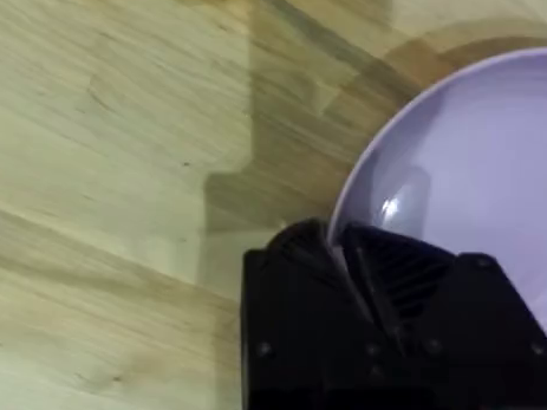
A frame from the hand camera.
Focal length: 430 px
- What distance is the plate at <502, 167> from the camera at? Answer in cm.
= 21.6
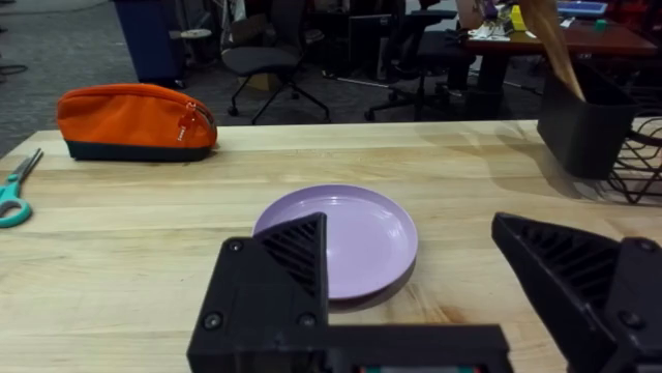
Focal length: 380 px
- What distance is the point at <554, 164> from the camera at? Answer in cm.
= 55.0
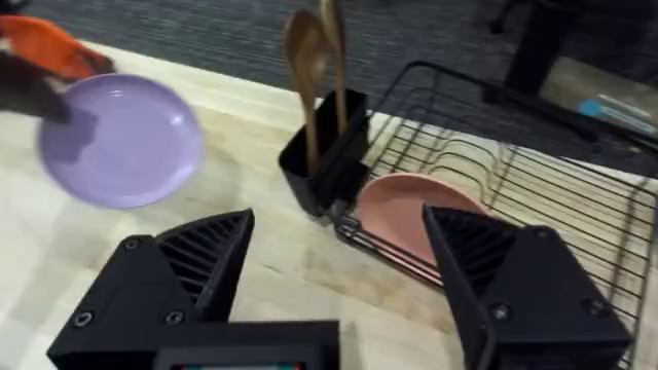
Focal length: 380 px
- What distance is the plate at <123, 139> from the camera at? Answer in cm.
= 46.2
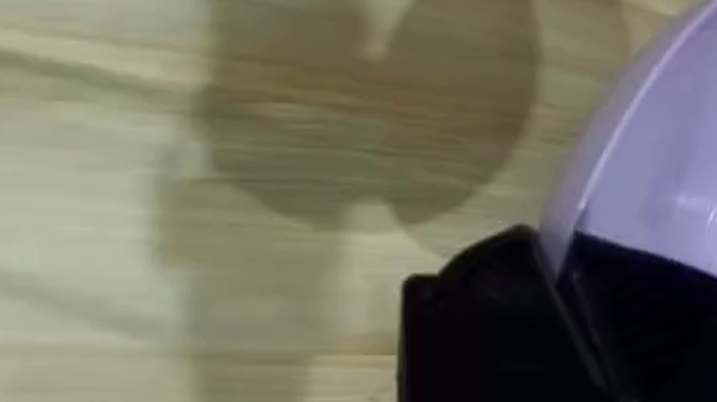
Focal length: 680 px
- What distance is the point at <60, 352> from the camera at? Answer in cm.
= 35.0
